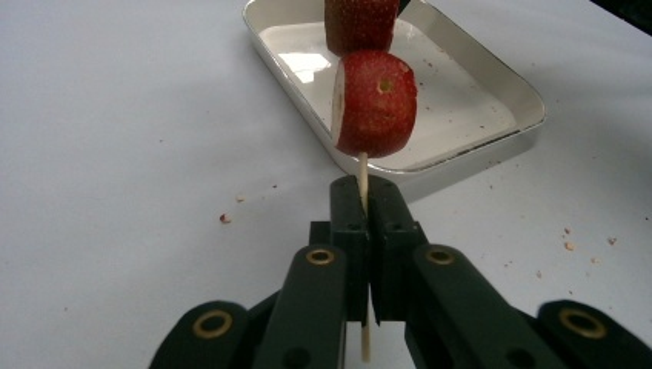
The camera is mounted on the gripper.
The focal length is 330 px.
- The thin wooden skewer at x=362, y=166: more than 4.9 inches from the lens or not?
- No.
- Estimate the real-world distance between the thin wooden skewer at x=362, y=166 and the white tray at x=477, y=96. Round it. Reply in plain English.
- Around 6 inches, point to point.
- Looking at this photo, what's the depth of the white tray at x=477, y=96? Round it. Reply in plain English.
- Maybe 9 inches.
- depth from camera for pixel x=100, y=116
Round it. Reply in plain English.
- Pixel x=100, y=116 sits about 6 inches away.
